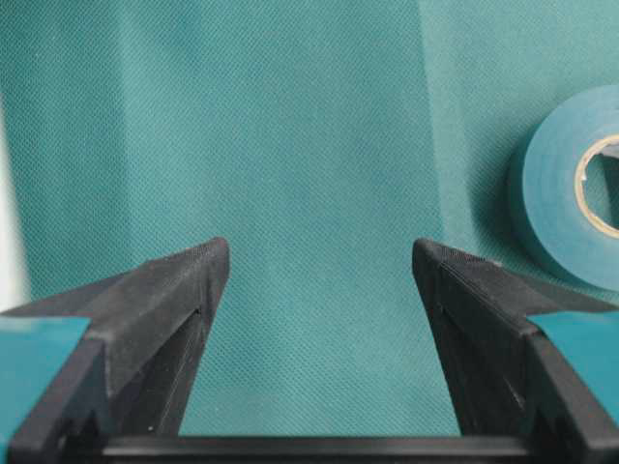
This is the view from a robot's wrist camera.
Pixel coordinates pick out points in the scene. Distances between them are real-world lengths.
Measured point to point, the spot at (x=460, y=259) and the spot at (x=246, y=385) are 11.1 cm apart.
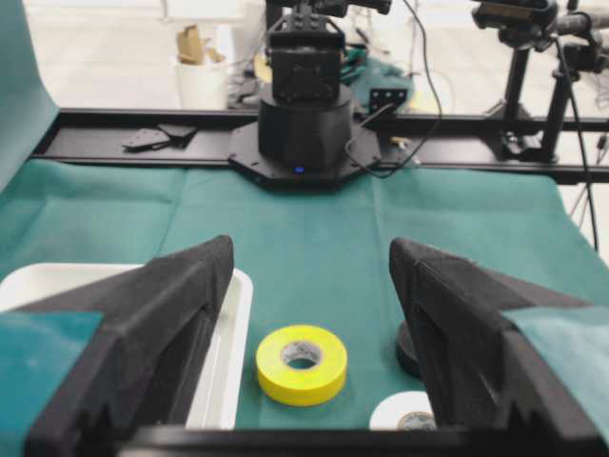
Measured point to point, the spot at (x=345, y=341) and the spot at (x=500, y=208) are 31.4 cm apart.
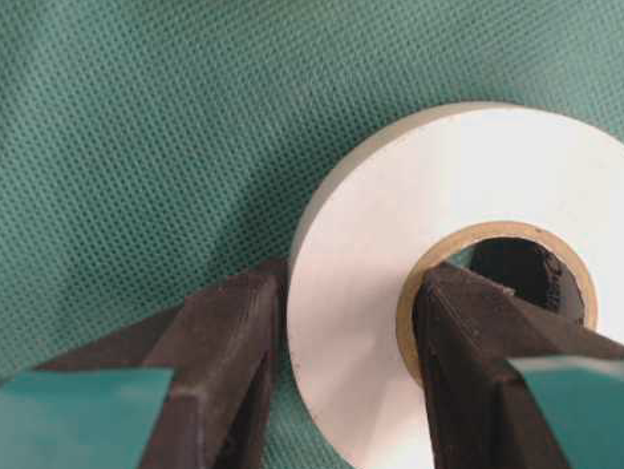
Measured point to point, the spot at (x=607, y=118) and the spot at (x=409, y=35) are 4.4 cm apart.
